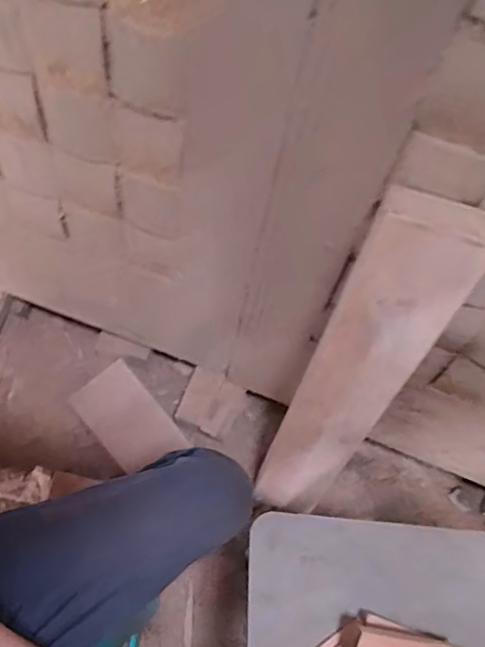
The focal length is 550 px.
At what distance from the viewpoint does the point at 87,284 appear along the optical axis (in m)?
1.024

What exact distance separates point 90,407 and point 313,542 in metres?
0.579

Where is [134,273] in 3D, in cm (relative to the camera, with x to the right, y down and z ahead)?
(-18.5, -8.2, 94.3)

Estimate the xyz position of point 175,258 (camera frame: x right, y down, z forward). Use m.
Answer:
(-0.106, -0.097, 0.872)

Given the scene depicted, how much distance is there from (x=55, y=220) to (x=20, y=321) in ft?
1.126

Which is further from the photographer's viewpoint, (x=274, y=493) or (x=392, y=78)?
(x=274, y=493)

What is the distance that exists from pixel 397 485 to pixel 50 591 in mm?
766

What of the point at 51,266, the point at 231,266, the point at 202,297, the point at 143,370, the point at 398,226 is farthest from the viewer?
the point at 143,370

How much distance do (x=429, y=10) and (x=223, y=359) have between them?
0.642 m

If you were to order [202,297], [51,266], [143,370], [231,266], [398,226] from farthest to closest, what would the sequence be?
[143,370] > [51,266] > [202,297] > [231,266] > [398,226]

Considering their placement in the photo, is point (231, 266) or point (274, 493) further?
point (274, 493)

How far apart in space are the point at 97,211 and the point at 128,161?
126mm

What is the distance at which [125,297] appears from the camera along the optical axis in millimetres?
1017

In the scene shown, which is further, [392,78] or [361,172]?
[361,172]

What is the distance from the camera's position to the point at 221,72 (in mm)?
605

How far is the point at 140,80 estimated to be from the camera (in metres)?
0.640

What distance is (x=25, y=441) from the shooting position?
1.043 meters

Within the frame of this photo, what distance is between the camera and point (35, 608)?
0.483m

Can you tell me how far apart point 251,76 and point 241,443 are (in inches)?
25.62

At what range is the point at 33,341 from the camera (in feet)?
3.755

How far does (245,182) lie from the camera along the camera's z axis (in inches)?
28.22

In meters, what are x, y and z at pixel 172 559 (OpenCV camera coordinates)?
(-0.078, 0.263, 0.582)

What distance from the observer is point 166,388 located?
3.695 ft
